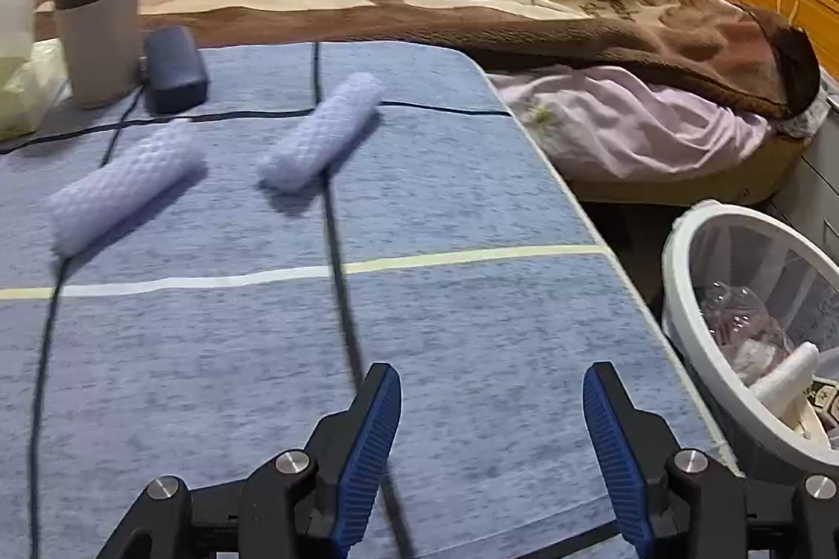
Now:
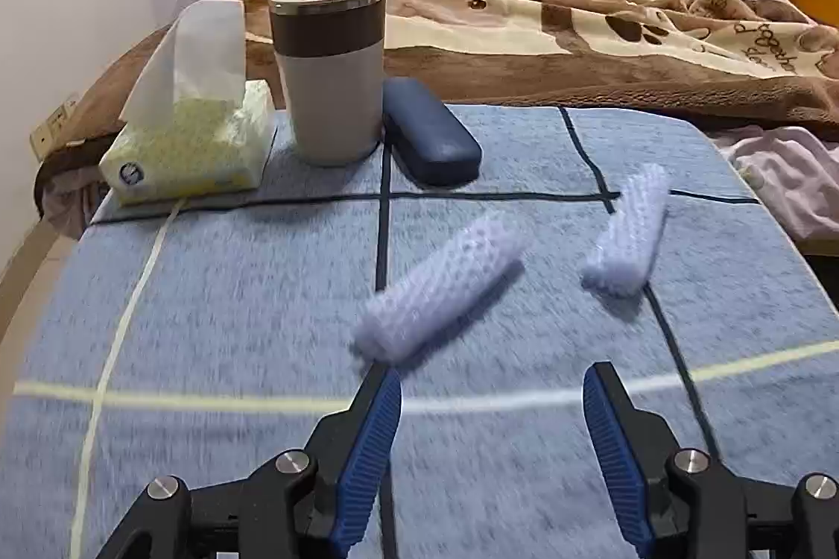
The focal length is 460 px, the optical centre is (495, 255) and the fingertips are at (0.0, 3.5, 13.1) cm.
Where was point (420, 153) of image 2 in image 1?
[153, 85]
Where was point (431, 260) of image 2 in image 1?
[111, 165]
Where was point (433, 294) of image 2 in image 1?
[100, 191]
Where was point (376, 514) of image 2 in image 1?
[32, 384]
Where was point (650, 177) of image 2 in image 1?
[352, 84]
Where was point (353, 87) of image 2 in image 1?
[109, 32]
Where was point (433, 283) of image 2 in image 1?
[102, 182]
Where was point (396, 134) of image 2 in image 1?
[146, 73]
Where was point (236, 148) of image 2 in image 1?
[18, 95]
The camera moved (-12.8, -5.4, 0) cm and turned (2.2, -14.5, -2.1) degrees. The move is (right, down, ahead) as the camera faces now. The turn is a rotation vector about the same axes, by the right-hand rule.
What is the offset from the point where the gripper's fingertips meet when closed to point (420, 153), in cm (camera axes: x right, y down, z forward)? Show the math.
In image 1: (153, 85)
Lens distortion: too large to triangulate
Depth ~ 32.5 cm
Right of the camera ~ -5.4 cm
Down from the camera ~ -7.4 cm
Offset = (right, down, depth) - fingertips = (-5.4, -7.4, 32.5) - (0.0, 3.5, 13.1) = (-5.4, -10.9, 19.4) cm
Would the fingertips close on that exact spot? no
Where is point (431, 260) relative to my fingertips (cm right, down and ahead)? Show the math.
In image 1: (111, 165)
Lens distortion: too large to triangulate
Depth ~ 24.0 cm
Right of the camera = (x - centre x) * depth / focal length = (431 - 495) * 24.0 / 460 = -3.3 cm
Down from the camera = (y - centre y) * depth / focal length = (260 - 255) * 24.0 / 460 = 0.3 cm
Offset = (right, down, depth) - fingertips = (-3.3, 0.3, 24.0) - (0.0, 3.5, 13.1) = (-3.3, -3.2, 10.9) cm
Would the fingertips close on that exact spot? no
